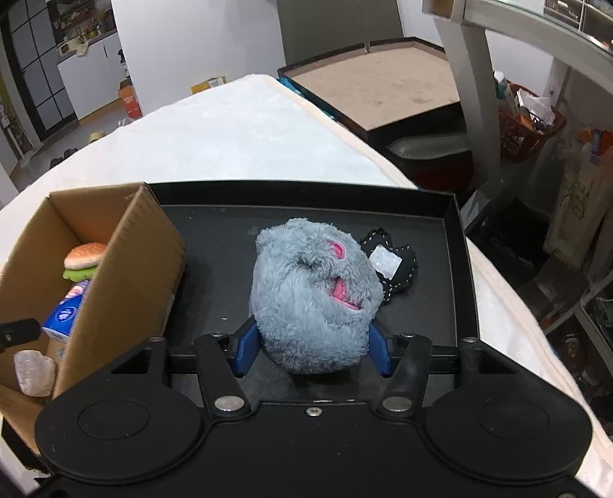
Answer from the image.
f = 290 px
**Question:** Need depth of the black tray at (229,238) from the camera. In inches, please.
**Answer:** 10.8 inches

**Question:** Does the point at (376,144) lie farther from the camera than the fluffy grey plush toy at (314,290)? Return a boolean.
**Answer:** true

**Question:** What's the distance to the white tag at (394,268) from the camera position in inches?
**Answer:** 8.7 inches

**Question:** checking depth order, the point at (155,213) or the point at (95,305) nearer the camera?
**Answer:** the point at (95,305)

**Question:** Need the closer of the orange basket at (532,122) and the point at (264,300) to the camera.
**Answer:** the point at (264,300)

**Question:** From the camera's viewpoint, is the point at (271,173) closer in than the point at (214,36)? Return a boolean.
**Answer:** true

